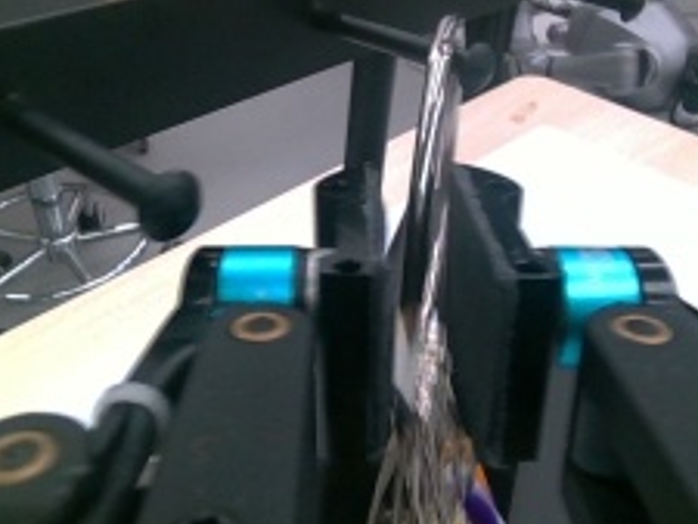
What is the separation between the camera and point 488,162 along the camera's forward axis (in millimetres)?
446

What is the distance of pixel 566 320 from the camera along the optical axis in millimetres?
83

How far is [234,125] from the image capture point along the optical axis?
1.733 m

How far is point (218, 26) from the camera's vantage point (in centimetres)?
12.0

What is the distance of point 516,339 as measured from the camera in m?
0.083

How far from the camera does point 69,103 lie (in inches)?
4.17

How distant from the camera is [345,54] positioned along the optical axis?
149 millimetres

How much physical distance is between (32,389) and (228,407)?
275 mm

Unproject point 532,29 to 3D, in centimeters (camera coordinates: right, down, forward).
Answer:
(56.1, -71.5, 202.1)

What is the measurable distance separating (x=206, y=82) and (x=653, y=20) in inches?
75.45

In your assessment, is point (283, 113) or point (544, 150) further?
point (283, 113)

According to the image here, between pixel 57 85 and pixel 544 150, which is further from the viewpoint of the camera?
pixel 544 150

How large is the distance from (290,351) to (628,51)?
185.1cm

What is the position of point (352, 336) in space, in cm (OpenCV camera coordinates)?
(0.0, 0.9, 8.3)

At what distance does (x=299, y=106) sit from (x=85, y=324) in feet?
5.083

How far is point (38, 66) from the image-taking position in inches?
3.91

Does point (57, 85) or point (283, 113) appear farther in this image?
point (283, 113)
